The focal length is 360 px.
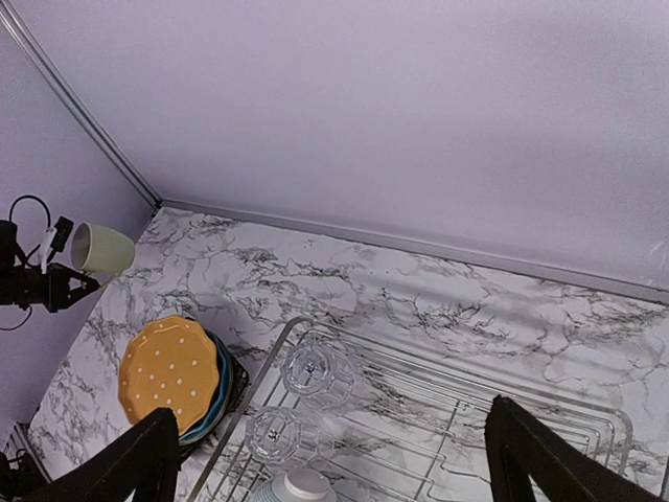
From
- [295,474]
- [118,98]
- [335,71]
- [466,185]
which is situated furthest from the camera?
[118,98]

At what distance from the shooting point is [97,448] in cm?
51.0

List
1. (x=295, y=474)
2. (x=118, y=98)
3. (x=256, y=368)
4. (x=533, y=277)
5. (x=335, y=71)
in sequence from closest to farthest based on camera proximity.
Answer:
(x=295, y=474) → (x=335, y=71) → (x=533, y=277) → (x=256, y=368) → (x=118, y=98)

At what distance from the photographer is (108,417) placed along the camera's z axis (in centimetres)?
54.4

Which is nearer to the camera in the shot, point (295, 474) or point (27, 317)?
point (295, 474)

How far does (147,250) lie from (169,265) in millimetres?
110

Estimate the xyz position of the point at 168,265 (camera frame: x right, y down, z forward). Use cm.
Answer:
(-34.1, 3.6, 73.0)

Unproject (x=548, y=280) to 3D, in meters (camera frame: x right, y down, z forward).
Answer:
(0.318, 0.047, 0.449)

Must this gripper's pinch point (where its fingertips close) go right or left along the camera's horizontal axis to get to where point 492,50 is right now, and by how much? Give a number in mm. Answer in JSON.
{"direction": "right", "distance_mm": 150}

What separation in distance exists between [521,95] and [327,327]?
1.308 feet

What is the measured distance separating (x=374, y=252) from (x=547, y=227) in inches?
10.67

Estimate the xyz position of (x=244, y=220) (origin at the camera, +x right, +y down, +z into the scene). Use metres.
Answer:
(-0.170, -0.058, 0.730)

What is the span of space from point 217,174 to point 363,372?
463mm

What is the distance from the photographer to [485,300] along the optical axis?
46.8 centimetres

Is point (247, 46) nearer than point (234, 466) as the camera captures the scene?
Yes

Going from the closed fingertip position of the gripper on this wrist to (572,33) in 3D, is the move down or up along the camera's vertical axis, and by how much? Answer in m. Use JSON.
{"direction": "up", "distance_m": 0.232}

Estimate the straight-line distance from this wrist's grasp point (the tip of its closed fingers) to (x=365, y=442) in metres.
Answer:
0.373

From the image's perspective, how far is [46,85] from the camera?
1.952ft

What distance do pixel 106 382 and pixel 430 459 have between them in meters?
0.611

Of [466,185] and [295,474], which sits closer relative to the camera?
[295,474]

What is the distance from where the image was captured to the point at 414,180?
466 millimetres

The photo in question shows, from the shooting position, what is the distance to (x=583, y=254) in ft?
1.363

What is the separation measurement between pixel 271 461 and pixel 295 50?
0.448 metres

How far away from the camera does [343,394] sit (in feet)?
1.263

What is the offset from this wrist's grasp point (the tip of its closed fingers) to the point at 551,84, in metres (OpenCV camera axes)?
(0.208, -0.204, 0.173)

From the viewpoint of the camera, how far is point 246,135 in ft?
1.772

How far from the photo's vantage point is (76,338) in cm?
70.0
